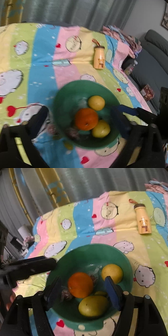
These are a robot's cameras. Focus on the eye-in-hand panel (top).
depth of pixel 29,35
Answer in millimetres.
Depth: 256 millimetres.
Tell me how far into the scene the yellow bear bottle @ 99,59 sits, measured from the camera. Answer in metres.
Roughly 0.431 metres.
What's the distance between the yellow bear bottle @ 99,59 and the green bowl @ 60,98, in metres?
Just about 0.325 metres.
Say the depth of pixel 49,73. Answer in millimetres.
About 324 millimetres.
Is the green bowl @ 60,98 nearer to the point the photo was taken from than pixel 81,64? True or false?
True.
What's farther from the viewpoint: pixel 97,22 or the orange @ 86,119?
Pixel 97,22.
